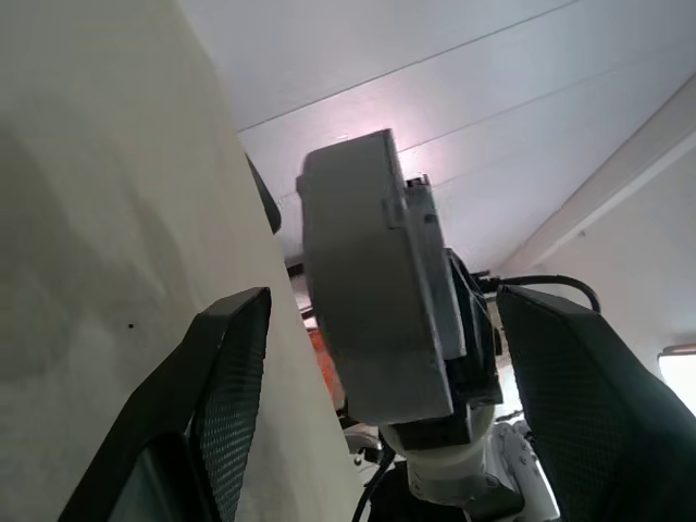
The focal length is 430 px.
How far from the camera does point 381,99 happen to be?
95.0 cm

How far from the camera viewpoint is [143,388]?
66mm

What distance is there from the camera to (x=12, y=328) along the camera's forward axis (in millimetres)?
130

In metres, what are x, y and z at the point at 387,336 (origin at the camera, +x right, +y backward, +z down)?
(0.009, -0.095, 0.016)

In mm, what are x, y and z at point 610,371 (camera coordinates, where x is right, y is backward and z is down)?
(40, -65, 17)

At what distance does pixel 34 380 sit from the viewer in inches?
5.12

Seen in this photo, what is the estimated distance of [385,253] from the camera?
0.305 ft

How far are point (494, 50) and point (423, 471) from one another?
95.8 cm

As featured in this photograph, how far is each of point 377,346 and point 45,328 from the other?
4.69 inches

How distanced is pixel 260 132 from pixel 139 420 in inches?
35.84

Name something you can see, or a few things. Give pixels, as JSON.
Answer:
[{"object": "housing", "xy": [375, 315]}]

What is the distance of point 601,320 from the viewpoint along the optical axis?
0.076 m

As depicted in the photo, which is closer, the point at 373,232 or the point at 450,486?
the point at 373,232

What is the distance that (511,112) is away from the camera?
3.819 feet

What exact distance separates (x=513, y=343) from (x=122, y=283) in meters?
0.180

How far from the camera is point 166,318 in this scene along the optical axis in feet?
0.767

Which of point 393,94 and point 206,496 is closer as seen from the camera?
point 206,496

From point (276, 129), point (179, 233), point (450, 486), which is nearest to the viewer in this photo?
point (450, 486)
